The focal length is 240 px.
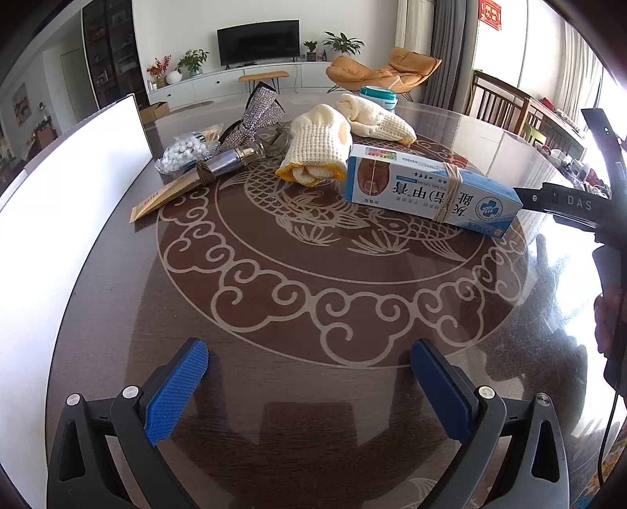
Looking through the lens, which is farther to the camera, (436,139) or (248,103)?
(436,139)

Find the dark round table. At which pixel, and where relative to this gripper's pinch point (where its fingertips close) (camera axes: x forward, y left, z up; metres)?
(298, 396), offset (-0.029, 0.004, -0.023)

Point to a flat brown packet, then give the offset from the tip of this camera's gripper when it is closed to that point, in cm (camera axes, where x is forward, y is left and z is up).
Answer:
(165, 196), offset (4.5, 12.3, 10.0)

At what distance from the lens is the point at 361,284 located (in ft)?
0.45

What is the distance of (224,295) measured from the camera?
5.20 inches

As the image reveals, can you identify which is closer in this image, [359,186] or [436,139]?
[359,186]

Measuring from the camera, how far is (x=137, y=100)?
6.063 ft

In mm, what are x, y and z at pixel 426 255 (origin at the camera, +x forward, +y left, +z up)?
(149, -81, 11)

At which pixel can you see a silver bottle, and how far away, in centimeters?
[231, 161], 19.0 centimeters

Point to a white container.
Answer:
(59,219)

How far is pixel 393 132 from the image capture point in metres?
0.24

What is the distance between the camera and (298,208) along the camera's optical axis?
0.571 ft

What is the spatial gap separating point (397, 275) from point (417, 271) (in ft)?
0.05

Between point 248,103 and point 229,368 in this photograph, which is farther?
point 248,103

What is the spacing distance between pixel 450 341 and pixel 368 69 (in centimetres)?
229.5

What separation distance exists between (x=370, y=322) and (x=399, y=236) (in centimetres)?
7.0

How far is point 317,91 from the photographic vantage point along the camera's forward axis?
6.868 ft

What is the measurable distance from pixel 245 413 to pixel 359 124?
0.922ft

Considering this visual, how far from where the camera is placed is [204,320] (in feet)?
0.40

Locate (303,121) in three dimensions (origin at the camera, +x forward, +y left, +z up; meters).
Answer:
(0.193, 0.004, 0.139)

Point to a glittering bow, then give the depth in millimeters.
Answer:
(257, 121), 184 millimeters

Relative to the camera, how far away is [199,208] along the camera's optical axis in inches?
7.01
